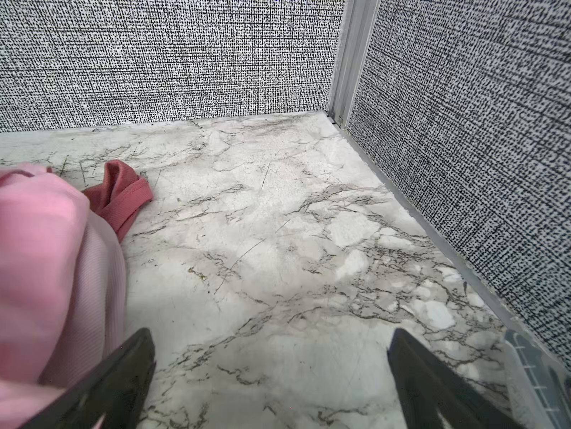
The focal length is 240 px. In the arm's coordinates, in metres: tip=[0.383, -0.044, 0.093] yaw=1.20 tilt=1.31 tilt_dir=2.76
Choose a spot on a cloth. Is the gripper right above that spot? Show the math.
Cloth: at (123, 192)
Going straight down, the gripper lands at: (267, 399)
Gap right in the picture ≈ -0.142 m
Gap up in the picture ≈ 0.148 m
Picture right, in the arm's axes = (cos(yaw), sin(yaw)) = (cos(1.20), sin(1.20)) = (0.362, 0.932)
Picture up, in the arm's axes = (-sin(yaw), cos(yaw)) = (-0.932, 0.362)
Move = gap right × picture right + gap up × picture up = -0.142 × (0.362, 0.932) + 0.148 × (-0.932, 0.362) = (-0.189, -0.079) m
Goal = tip + move = (0.383, -0.044) + (-0.189, -0.079) = (0.194, -0.123) m
Distance to move = √((-0.189)² + (-0.079)²) = 0.205 m
Lined up (within 0.02 m)? 0.205 ≥ 0.02, so no
